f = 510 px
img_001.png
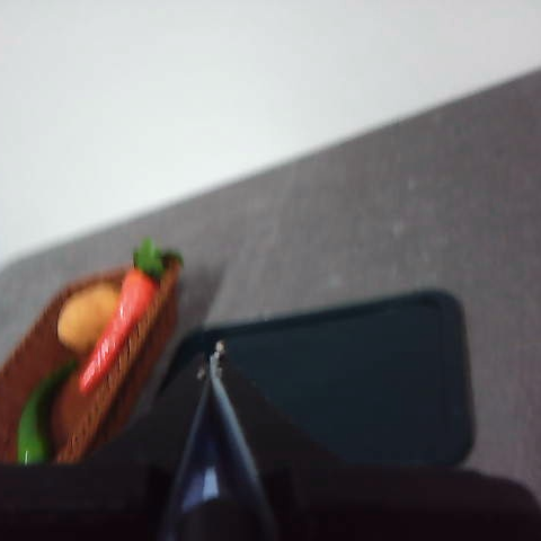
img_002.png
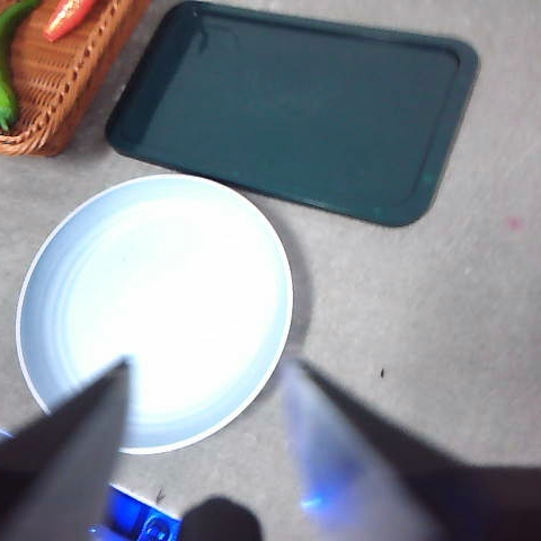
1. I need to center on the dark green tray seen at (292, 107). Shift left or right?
right
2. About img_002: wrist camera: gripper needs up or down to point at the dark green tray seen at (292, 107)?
up
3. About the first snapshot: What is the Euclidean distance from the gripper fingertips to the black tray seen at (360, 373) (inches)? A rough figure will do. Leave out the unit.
12
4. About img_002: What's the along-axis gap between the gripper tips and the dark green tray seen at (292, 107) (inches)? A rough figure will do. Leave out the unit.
12
